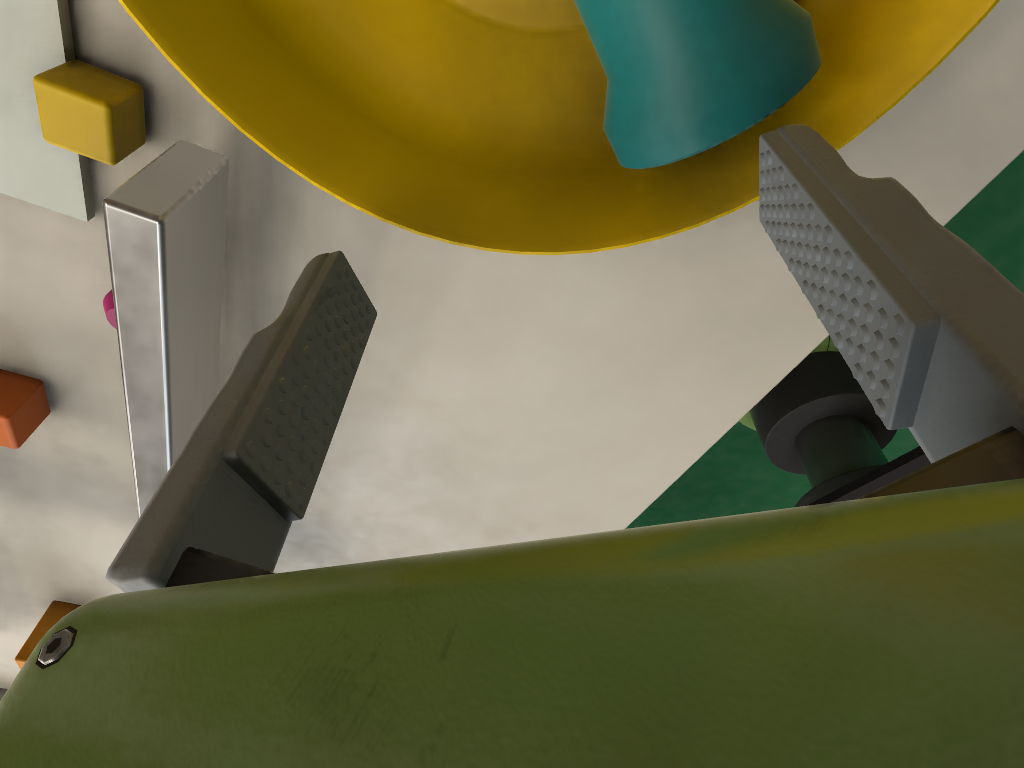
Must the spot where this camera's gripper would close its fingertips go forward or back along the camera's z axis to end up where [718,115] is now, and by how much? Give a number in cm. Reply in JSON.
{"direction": "back", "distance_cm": 1.9}

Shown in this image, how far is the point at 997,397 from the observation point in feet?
0.20

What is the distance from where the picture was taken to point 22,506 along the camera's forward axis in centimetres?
37.5

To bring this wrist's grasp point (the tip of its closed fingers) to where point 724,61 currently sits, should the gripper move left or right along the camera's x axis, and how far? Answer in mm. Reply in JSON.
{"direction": "right", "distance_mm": 38}

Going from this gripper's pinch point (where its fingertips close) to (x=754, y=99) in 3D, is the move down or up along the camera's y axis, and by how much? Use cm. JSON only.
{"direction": "up", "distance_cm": 2.4}

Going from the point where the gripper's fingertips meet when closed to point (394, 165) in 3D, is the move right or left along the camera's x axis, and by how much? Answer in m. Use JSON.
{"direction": "left", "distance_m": 0.044}

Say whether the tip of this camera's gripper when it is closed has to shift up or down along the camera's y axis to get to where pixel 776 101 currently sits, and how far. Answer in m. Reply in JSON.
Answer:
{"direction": "up", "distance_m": 0.024}

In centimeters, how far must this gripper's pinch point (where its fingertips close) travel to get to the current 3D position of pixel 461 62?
7.1

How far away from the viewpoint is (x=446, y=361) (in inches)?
10.61

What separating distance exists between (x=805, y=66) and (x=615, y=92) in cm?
4.2

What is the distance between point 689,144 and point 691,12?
0.03 metres

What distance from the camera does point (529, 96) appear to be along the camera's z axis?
17.3 cm

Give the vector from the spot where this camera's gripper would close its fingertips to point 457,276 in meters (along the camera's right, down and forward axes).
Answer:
(-0.031, -0.008, 0.095)

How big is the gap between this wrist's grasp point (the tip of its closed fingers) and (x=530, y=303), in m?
0.10

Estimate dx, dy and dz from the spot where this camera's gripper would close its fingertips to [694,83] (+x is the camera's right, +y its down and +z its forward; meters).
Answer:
(0.032, -0.028, -0.021)

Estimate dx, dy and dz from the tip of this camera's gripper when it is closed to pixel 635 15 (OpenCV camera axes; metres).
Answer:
(0.019, -0.042, -0.022)

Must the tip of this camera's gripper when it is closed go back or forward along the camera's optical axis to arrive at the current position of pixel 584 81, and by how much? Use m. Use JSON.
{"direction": "forward", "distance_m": 0.030}

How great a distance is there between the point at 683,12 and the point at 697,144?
0.086ft

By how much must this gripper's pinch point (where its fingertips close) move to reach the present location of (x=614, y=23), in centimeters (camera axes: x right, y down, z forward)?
(1.5, -4.3, -1.8)

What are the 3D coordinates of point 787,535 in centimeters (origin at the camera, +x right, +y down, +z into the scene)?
(2.2, 1.2, 4.4)
